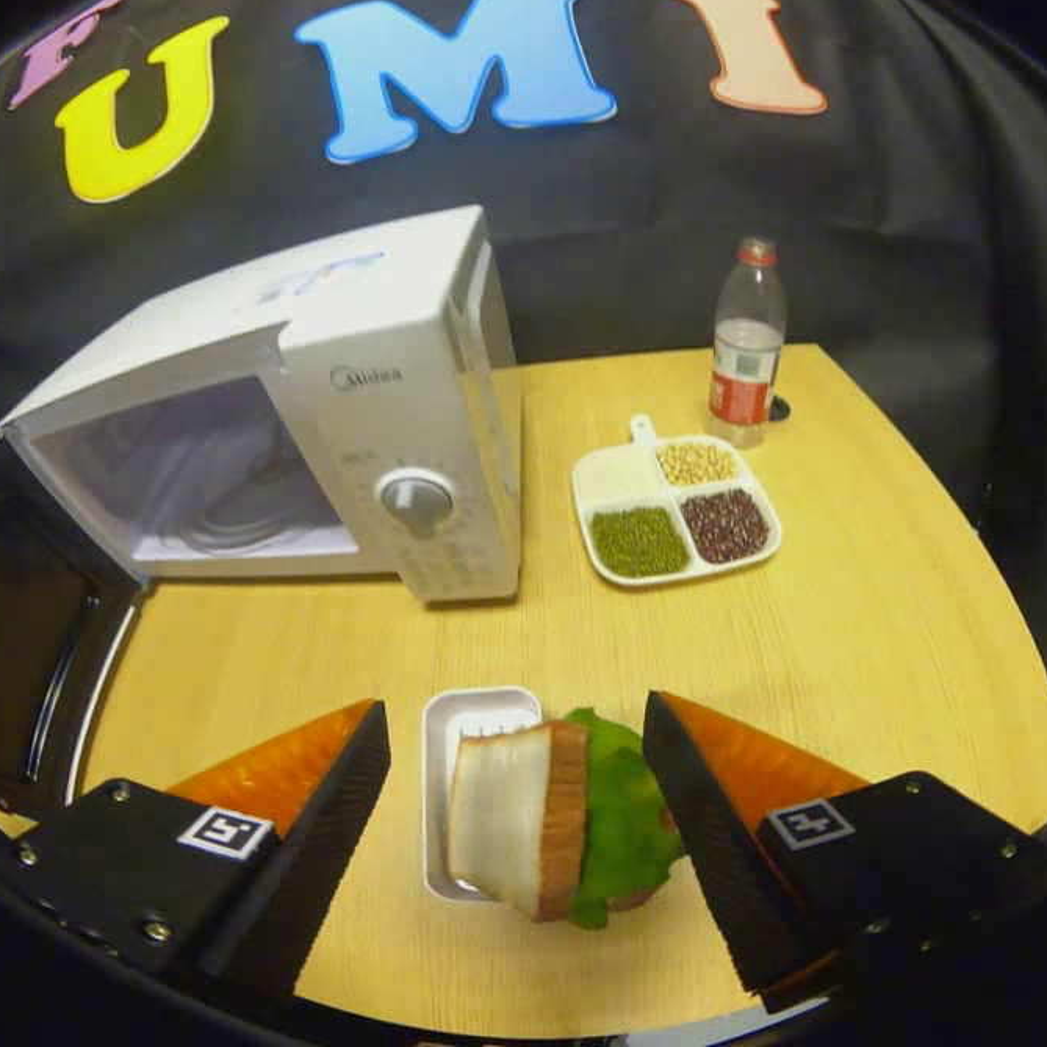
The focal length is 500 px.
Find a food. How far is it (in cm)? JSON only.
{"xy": [634, 536], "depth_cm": 37.3}
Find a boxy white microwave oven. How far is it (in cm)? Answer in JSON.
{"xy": [287, 470], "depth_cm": 45.1}
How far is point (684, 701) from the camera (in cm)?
13.1
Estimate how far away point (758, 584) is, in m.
0.325
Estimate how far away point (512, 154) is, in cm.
43.9
